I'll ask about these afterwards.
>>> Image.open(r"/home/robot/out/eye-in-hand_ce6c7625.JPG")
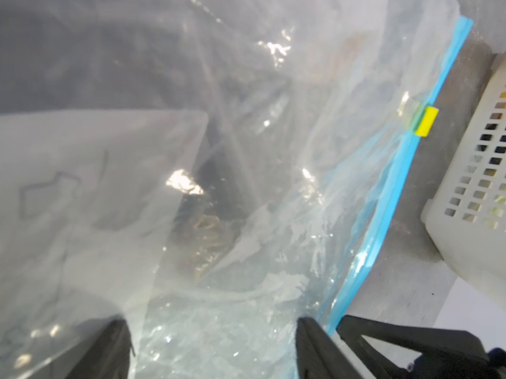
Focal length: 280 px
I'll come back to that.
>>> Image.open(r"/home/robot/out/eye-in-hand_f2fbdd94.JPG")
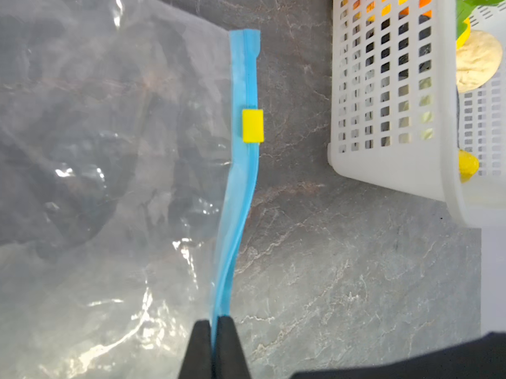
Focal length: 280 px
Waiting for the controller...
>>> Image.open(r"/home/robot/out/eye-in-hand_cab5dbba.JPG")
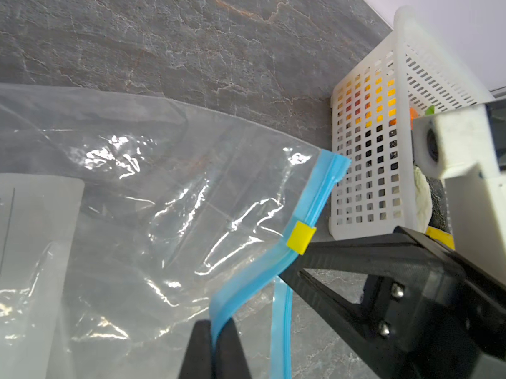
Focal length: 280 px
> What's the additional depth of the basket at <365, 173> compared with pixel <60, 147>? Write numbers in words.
Fourteen centimetres
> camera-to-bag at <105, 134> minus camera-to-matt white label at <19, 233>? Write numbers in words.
Four centimetres
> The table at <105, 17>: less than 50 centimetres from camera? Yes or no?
Yes
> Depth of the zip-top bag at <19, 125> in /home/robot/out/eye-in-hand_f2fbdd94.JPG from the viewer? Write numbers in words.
Twelve centimetres
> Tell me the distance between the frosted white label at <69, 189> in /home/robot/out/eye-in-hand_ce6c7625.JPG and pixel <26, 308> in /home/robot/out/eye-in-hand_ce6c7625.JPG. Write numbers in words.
Three centimetres
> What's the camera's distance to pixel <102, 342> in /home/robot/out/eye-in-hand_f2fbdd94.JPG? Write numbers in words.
Fifteen centimetres
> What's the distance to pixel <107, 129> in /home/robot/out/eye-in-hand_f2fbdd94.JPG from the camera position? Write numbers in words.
Fifteen centimetres
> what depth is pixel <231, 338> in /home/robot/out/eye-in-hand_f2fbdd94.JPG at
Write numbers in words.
Eight centimetres
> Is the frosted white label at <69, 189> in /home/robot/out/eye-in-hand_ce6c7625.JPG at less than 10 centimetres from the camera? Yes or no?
Yes
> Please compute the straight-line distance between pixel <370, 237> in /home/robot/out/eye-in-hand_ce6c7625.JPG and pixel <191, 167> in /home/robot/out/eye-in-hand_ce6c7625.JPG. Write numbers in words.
Seventeen centimetres
